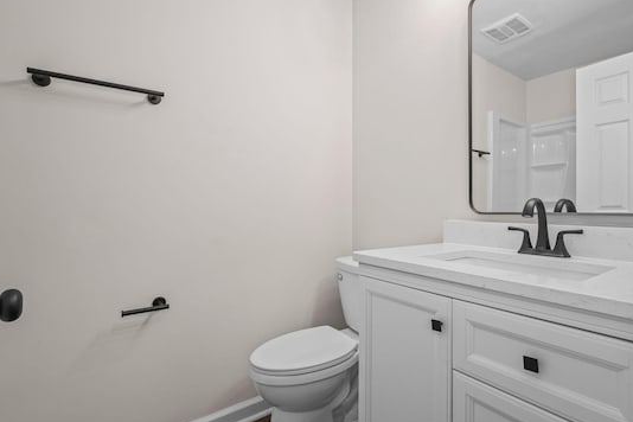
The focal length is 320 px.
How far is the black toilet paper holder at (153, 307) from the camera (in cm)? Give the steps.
Edges: (120, 314), (168, 302)
Physical size ≈ 20.3 cm
Size in the image = √((168 - 120)² + (314 - 302)²) = 49 px
Depth = focal length · physical size / size in the image = 320 · 20.3 / 49 = 132.6 cm
